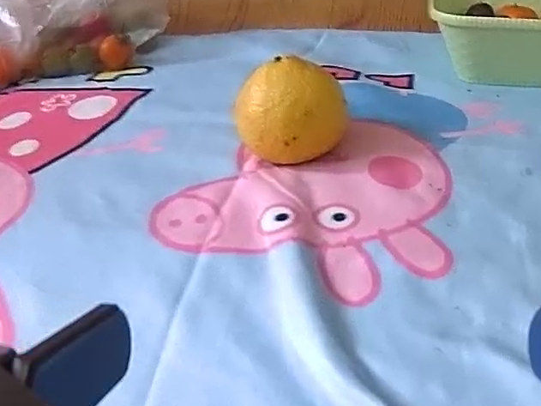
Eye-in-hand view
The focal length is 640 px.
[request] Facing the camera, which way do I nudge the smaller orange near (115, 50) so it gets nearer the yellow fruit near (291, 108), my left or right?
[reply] Left
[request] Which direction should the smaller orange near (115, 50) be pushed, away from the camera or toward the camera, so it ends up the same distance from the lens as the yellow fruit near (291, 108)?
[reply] Toward the camera
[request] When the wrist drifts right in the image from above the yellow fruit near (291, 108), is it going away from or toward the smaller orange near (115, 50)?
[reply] Away from
